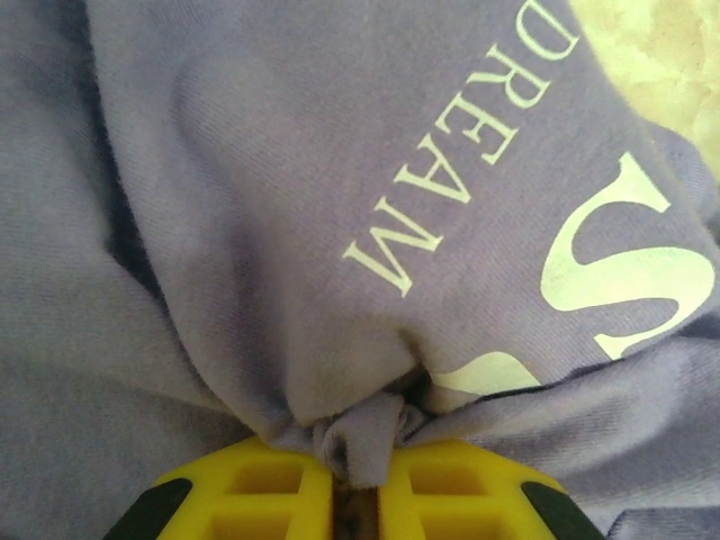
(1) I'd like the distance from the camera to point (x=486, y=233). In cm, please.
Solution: 6.3 centimeters
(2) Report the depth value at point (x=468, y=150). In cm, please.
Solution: 6.1 centimeters
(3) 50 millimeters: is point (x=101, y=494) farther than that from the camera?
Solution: yes
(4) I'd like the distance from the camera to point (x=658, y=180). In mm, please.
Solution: 64 millimeters
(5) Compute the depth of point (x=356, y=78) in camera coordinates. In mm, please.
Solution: 62 millimeters
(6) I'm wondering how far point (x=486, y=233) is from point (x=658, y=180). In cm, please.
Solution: 2.7 centimeters
